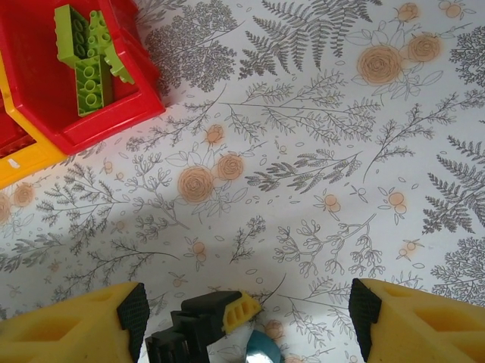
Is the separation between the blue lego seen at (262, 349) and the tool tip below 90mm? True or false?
false
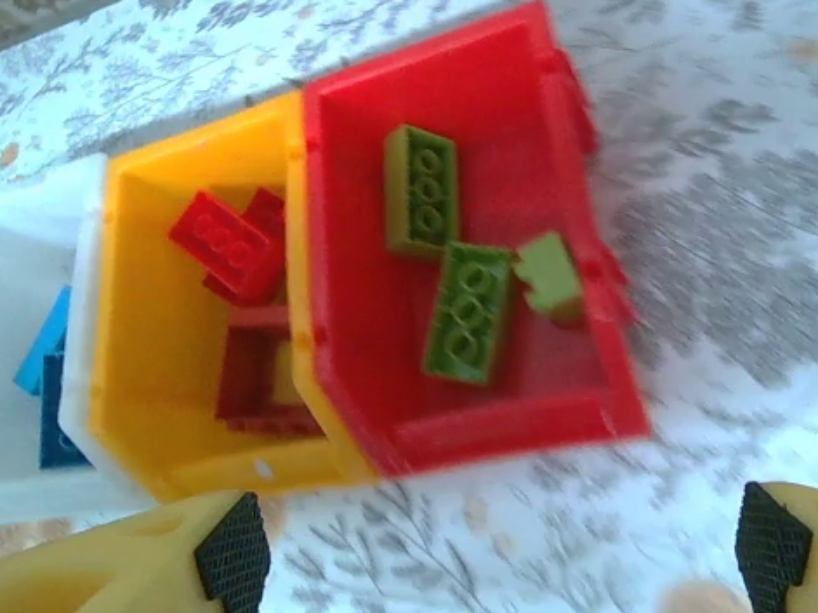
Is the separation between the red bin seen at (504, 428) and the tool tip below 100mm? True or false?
false
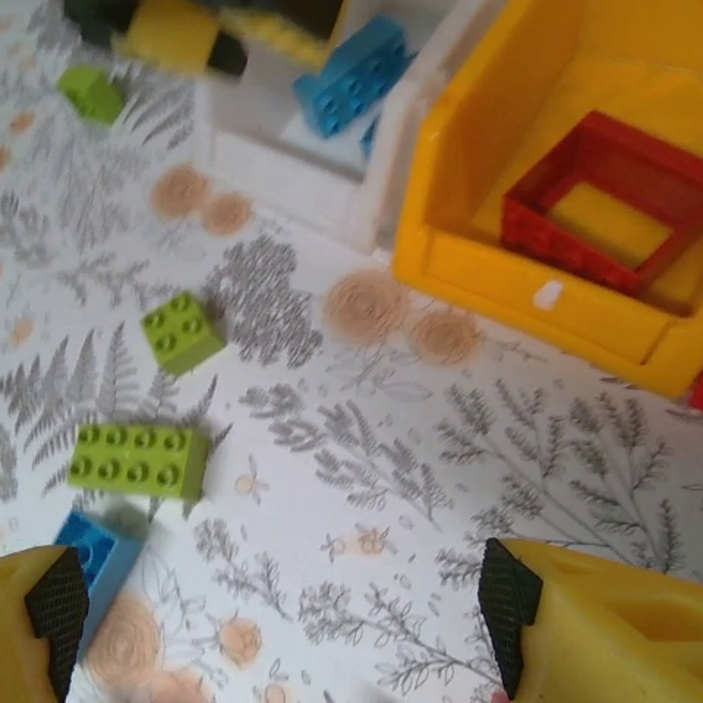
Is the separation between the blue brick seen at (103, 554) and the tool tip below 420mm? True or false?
true
